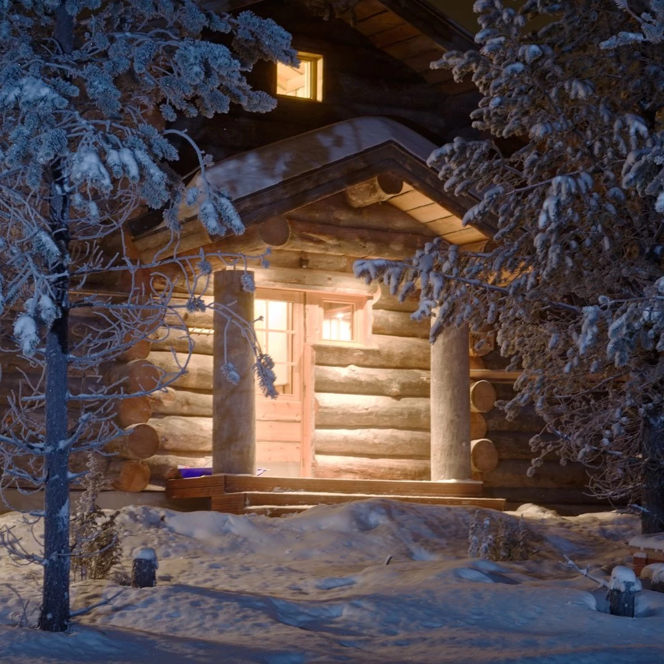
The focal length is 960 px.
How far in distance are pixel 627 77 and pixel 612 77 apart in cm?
19

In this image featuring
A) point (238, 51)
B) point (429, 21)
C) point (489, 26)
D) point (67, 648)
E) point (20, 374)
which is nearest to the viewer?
point (67, 648)

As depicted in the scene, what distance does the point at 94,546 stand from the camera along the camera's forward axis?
8109mm

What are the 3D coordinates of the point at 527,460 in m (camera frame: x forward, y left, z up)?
(13.67, -2.79, -1.83)

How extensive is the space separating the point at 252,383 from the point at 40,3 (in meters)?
5.64

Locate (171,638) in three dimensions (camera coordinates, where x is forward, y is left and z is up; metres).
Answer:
(6.14, 1.03, -1.96)

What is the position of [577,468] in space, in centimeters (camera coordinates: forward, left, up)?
(1390, -355, -197)

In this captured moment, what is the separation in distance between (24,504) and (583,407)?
623 cm

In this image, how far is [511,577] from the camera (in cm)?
845

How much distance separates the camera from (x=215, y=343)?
11.2 metres

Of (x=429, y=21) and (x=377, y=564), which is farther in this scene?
(x=429, y=21)

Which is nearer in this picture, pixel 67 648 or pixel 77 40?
pixel 67 648

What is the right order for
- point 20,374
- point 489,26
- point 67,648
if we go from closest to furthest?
point 67,648 → point 489,26 → point 20,374

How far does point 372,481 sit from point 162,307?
249 inches

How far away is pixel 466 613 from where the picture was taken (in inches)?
280

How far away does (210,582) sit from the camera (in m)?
8.21

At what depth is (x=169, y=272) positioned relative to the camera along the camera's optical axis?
11.2 m

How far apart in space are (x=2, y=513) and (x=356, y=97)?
757 centimetres

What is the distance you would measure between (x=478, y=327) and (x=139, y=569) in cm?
417

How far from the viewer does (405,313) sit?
532 inches

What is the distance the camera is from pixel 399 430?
13203 mm

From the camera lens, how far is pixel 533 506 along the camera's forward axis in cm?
1307
